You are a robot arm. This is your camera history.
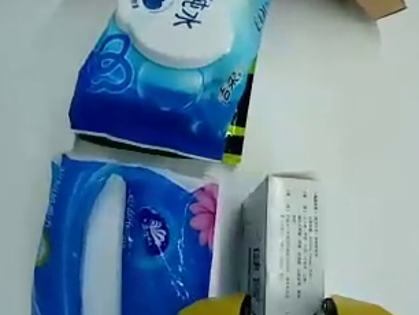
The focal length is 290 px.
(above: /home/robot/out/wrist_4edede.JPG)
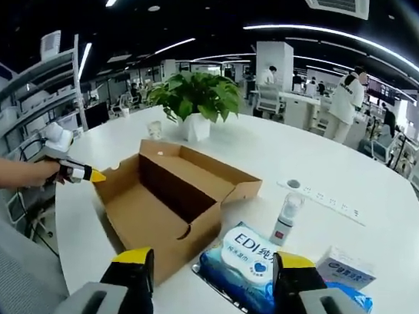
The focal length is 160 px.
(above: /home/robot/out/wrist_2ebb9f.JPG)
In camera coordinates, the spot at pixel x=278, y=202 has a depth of 14.1 inches.
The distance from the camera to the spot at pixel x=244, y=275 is 6.1 inches.
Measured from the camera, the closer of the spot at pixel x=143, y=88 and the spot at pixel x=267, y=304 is the spot at pixel x=267, y=304.
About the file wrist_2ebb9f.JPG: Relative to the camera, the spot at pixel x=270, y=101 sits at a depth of 116.2 inches.
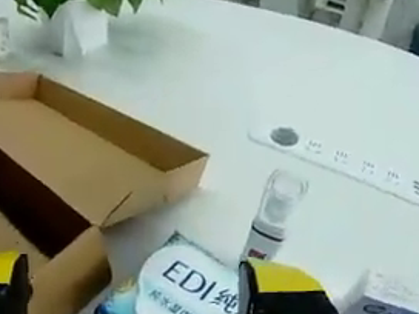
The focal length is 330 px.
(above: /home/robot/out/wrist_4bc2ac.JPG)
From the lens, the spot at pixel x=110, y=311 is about 8.0 inches away.
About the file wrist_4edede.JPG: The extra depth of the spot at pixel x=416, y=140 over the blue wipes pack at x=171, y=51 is 2.9 inches.
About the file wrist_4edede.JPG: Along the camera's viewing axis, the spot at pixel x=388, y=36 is 9.8 inches out.
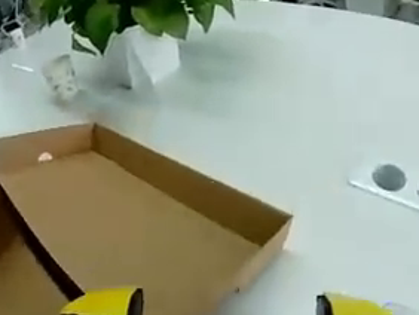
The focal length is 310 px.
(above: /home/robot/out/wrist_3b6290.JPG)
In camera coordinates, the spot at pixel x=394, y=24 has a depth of 25.9 inches.
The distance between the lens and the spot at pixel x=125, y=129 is 19.1 inches.
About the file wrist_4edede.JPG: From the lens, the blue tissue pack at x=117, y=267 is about 4.4 inches away.
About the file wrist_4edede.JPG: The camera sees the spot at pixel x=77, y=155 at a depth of 7.4 inches.
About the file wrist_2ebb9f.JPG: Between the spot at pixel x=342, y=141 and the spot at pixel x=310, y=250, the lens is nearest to the spot at pixel x=310, y=250.
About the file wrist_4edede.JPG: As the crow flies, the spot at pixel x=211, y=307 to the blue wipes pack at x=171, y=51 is 4.5 inches.
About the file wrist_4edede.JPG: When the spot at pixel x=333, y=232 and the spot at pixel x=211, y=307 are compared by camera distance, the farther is the spot at pixel x=333, y=232.
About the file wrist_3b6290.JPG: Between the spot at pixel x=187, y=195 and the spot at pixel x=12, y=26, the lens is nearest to the spot at pixel x=187, y=195.
